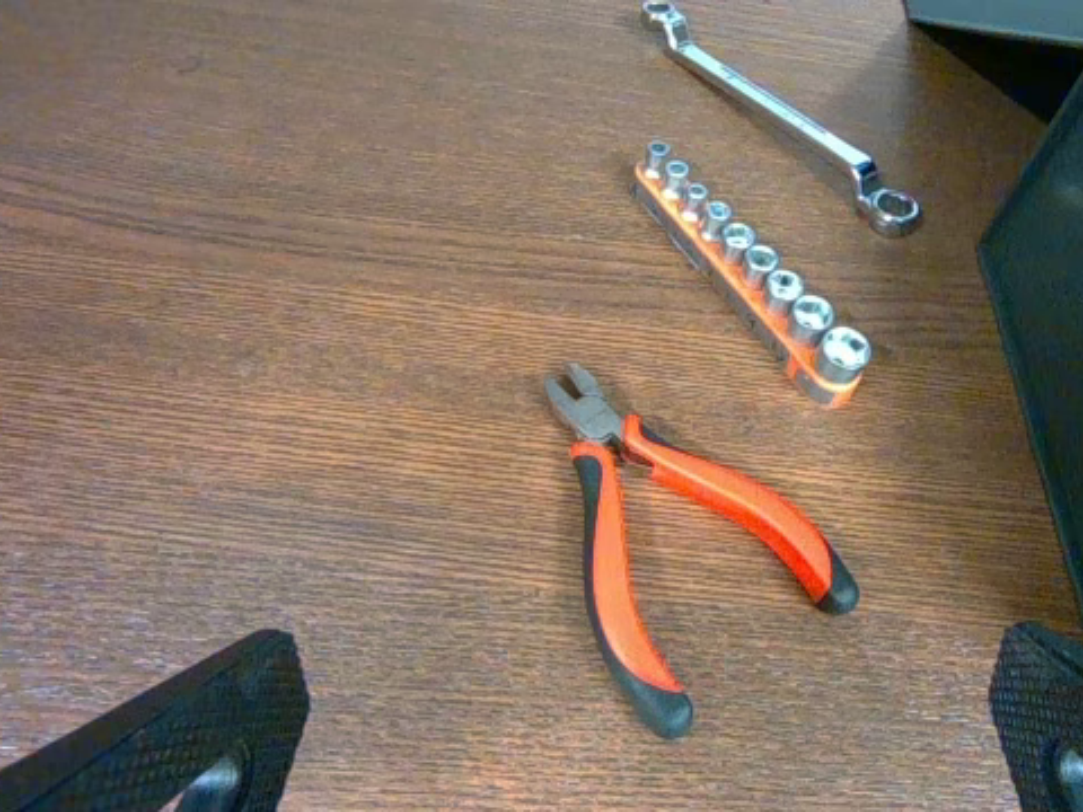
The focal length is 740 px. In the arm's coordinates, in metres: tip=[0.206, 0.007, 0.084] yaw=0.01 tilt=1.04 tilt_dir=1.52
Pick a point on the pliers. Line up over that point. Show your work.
Pliers: at (614, 436)
Going straight down, the gripper lands at: (605, 768)
Error right in the picture ≈ -0.001 m
Error up in the picture ≈ 0.087 m
Picture right, in the arm's axes = (cos(yaw), sin(yaw)) = (cos(0.01), sin(0.01)) = (1.000, 0.010)
Picture up, in the arm's axes = (-sin(yaw), cos(yaw)) = (-0.010, 1.000)
Move = error right × picture right + error up × picture up = -0.001 × (1.000, 0.010) + 0.087 × (-0.010, 1.000) = (-0.002, 0.087) m
Target = tip + move = (0.206, 0.007) + (-0.002, 0.087) = (0.204, 0.094) m
Distance to move = √((-0.002)² + 0.087²) = 0.087 m
Already lined up (within 0.02 m)? 0.087 ≥ 0.02, so no
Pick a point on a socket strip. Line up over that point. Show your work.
Socket strip: at (820, 350)
Going straight down, the gripper lands at: (605, 768)
Error right in the picture ≈ 0.061 m
Error up in the picture ≈ 0.118 m
Picture right, in the arm's axes = (cos(yaw), sin(yaw)) = (cos(0.01), sin(0.01)) = (1.000, 0.010)
Picture up, in the arm's axes = (-sin(yaw), cos(yaw)) = (-0.010, 1.000)
Move = error right × picture right + error up × picture up = 0.061 × (1.000, 0.010) + 0.118 × (-0.010, 1.000) = (0.060, 0.119) m
Target = tip + move = (0.206, 0.007) + (0.060, 0.119) = (0.266, 0.126) m
Distance to move = √(0.060² + 0.119²) = 0.133 m
Already lined up (within 0.02 m)? 0.133 ≥ 0.02, so no
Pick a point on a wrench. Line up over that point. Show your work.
Wrench: at (890, 210)
Going straight down, the gripper lands at: (605, 768)
Error right in the picture ≈ 0.104 m
Error up in the picture ≈ 0.201 m
Picture right, in the arm's axes = (cos(yaw), sin(yaw)) = (cos(0.01), sin(0.01)) = (1.000, 0.010)
Picture up, in the arm's axes = (-sin(yaw), cos(yaw)) = (-0.010, 1.000)
Move = error right × picture right + error up × picture up = 0.104 × (1.000, 0.010) + 0.201 × (-0.010, 1.000) = (0.102, 0.202) m
Target = tip + move = (0.206, 0.007) + (0.102, 0.202) = (0.308, 0.209) m
Distance to move = √(0.102² + 0.202²) = 0.226 m
Already lined up (within 0.02 m)? 0.226 ≥ 0.02, so no
